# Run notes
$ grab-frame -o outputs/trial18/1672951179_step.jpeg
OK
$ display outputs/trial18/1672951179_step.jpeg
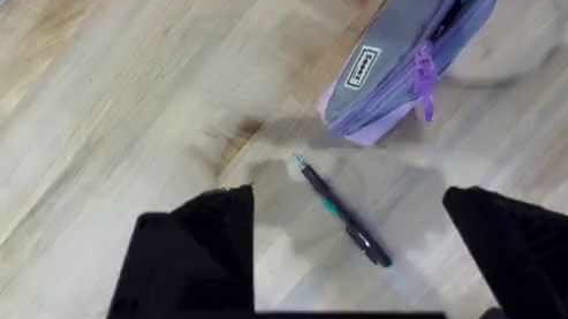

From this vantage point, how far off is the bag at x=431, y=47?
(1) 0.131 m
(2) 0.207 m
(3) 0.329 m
3
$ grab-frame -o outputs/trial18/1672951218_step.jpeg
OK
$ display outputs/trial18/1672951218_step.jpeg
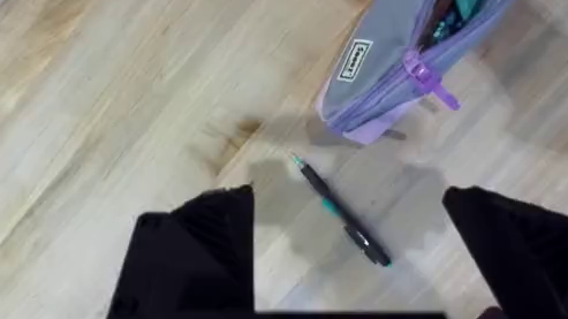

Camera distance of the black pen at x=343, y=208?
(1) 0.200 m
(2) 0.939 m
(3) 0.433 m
3
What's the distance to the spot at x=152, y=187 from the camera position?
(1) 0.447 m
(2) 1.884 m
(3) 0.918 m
1
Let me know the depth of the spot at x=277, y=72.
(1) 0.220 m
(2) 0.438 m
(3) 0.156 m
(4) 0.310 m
2
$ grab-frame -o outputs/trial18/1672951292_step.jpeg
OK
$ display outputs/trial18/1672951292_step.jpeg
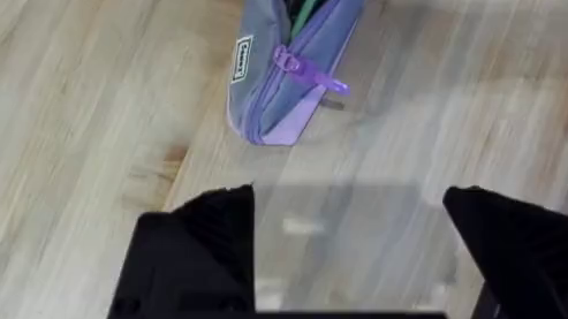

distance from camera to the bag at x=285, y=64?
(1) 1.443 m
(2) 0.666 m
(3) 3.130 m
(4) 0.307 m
4
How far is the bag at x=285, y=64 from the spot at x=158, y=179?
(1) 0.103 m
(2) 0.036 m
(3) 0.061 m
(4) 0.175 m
4
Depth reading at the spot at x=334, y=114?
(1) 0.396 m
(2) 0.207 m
1
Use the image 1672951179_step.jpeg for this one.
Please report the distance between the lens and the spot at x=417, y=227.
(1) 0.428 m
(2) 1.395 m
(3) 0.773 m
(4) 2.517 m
1
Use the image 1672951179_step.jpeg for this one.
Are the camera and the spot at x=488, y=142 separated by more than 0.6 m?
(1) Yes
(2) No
2
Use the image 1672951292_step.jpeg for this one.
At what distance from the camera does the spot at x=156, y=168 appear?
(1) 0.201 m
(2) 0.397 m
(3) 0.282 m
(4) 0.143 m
2
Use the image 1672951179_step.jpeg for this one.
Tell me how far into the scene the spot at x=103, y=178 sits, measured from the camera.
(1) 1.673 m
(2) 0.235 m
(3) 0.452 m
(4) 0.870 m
3
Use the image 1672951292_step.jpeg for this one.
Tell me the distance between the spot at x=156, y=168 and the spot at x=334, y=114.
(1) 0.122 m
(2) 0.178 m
2
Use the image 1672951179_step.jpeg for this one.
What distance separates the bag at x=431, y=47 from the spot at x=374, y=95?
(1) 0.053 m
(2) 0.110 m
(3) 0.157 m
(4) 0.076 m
1
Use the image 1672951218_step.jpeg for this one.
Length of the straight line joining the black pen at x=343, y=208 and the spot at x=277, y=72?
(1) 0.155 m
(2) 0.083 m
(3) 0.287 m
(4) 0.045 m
1
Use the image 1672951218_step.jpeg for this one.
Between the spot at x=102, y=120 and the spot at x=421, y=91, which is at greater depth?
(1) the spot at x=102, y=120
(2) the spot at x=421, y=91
1
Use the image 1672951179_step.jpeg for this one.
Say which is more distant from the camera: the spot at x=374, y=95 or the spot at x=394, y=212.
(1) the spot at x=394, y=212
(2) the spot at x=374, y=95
1
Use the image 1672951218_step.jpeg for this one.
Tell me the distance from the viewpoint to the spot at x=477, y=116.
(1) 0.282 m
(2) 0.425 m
2
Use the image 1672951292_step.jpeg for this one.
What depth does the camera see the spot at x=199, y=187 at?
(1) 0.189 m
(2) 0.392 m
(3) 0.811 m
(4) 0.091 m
2
